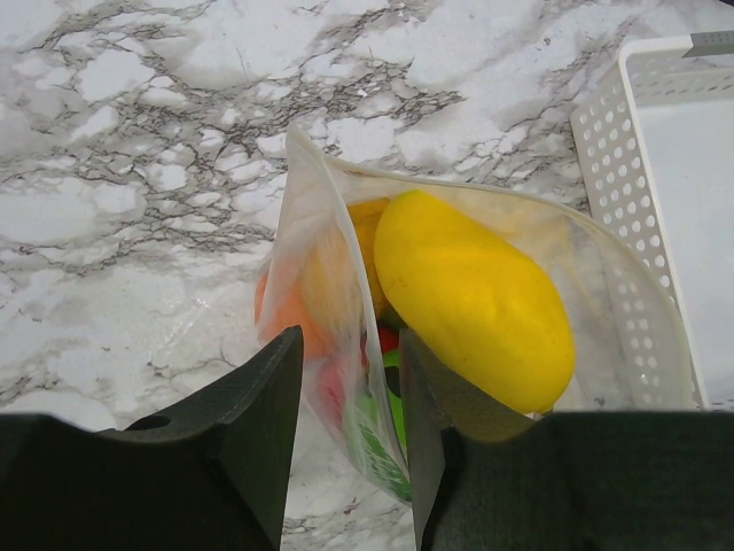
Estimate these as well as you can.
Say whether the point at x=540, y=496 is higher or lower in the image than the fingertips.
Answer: lower
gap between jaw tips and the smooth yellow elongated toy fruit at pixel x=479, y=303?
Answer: roughly 67mm
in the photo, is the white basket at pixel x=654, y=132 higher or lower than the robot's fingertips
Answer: higher
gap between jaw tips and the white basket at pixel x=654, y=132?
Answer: roughly 410mm
